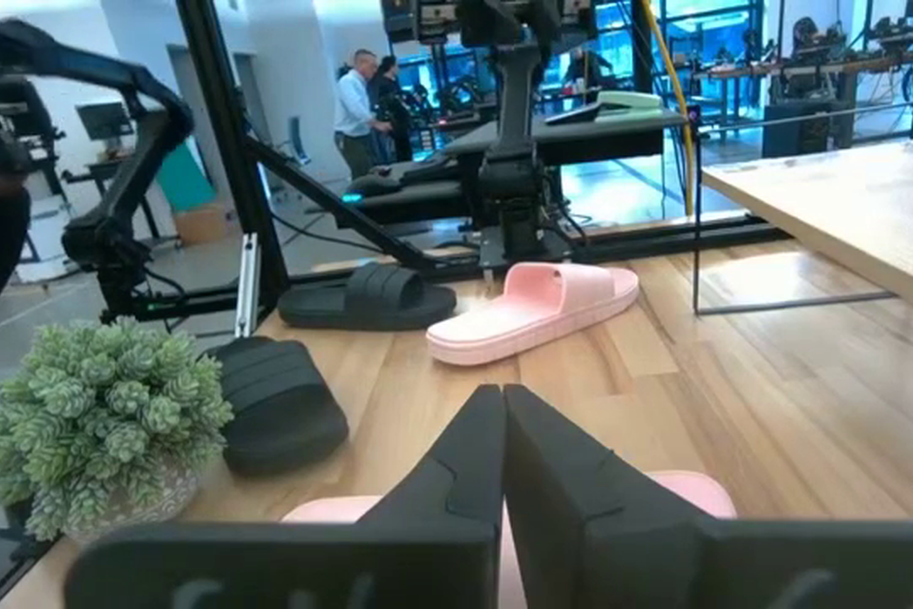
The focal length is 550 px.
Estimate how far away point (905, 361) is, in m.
0.428
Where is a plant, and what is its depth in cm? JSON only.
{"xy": [109, 413], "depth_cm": 32.0}
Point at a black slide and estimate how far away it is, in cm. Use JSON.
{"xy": [386, 301], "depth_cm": 64.2}
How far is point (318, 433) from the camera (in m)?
0.411
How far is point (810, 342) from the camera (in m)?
0.474
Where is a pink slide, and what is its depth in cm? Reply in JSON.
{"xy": [558, 296], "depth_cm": 55.4}
